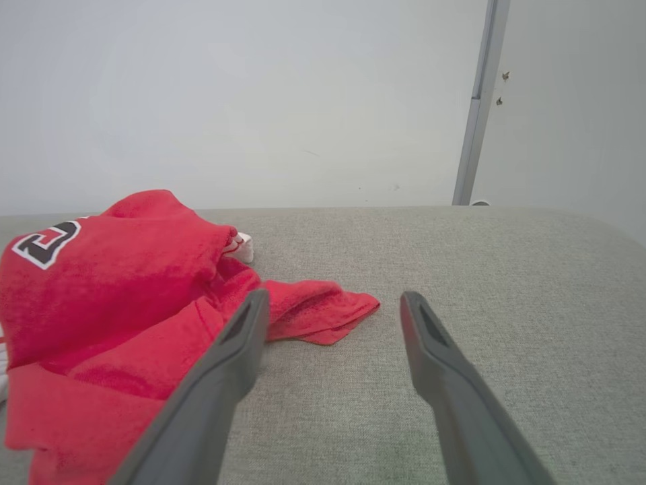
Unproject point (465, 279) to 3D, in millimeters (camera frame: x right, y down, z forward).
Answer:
(117, 31, 272)

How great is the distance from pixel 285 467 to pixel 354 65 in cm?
49.0

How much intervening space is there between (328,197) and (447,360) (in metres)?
0.521

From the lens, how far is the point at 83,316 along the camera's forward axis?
0.608 ft

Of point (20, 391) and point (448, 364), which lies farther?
point (20, 391)

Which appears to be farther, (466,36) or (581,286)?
(466,36)

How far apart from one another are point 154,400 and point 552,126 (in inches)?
26.94

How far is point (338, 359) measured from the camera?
210mm

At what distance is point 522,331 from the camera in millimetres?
223

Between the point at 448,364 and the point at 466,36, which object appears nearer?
the point at 448,364

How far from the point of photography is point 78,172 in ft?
1.885

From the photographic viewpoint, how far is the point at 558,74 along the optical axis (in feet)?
1.705

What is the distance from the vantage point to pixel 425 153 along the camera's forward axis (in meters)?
0.548

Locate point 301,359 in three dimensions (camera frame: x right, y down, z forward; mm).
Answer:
(-14, 74, 211)

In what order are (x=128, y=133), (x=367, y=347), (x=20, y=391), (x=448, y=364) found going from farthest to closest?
(x=128, y=133)
(x=367, y=347)
(x=20, y=391)
(x=448, y=364)

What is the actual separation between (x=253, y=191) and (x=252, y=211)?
0.657ft

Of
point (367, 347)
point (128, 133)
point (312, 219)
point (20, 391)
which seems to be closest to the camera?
point (20, 391)

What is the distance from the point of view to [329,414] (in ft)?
0.598

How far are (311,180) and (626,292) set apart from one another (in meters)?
0.439

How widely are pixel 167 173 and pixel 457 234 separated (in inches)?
18.89

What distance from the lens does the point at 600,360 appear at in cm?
20.1

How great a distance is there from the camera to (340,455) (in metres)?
0.166

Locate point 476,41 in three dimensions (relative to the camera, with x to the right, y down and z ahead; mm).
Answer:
(218, -286, 464)
